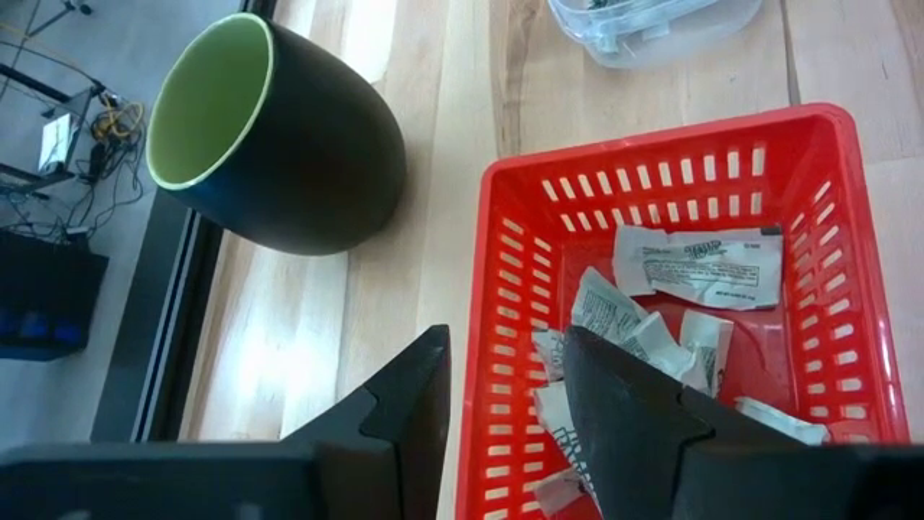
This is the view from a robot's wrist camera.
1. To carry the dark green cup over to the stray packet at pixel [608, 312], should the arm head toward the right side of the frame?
yes
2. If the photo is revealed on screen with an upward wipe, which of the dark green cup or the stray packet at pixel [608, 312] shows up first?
the stray packet
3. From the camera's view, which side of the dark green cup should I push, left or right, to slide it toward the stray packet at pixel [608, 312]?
left
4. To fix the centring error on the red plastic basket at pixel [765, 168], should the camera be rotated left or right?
right
